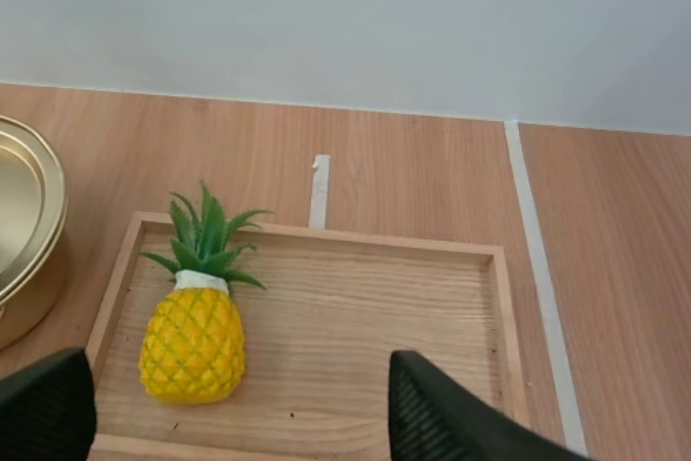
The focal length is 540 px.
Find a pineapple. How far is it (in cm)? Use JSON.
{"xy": [192, 362], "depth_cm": 27.2}
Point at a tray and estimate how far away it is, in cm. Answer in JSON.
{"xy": [350, 299], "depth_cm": 35.6}
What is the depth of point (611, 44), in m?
0.399
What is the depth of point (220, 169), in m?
0.430
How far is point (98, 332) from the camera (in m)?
0.322
